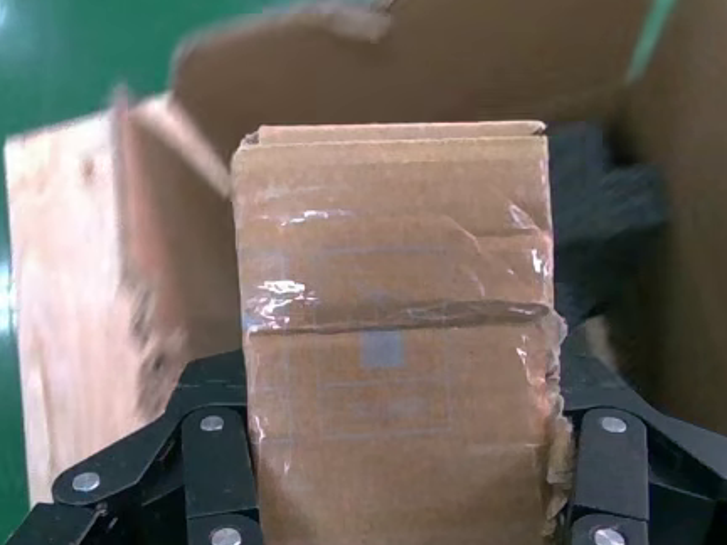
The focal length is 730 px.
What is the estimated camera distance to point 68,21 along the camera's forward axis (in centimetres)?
61.4

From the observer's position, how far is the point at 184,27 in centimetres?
59.8

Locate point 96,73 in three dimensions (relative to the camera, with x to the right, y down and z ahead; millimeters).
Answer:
(-218, -162, 598)

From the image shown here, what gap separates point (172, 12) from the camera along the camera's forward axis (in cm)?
60.3

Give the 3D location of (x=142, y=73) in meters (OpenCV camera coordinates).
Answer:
(-0.179, -0.160, 0.593)

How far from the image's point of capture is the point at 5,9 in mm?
625

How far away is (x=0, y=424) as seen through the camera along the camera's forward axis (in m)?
0.537

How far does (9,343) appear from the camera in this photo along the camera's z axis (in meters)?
0.551

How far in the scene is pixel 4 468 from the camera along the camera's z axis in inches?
20.80

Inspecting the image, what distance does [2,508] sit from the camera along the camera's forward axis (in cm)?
52.1

